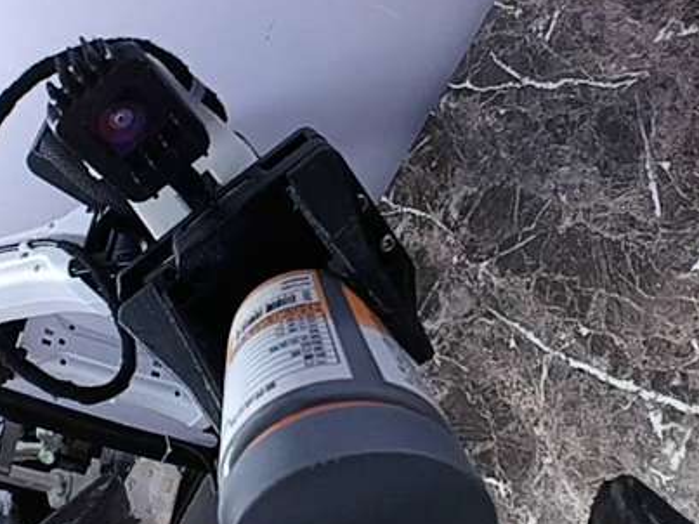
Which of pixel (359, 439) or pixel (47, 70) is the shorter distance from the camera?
pixel (359, 439)
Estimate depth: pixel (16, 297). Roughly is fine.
377 mm
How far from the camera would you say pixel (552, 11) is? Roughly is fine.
566 mm
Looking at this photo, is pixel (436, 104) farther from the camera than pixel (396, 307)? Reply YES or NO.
YES
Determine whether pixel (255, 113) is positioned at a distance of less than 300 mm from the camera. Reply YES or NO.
NO
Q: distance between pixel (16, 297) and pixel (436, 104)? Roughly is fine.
564 mm
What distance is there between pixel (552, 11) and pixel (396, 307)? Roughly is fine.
519 mm
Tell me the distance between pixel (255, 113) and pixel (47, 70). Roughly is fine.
536 mm
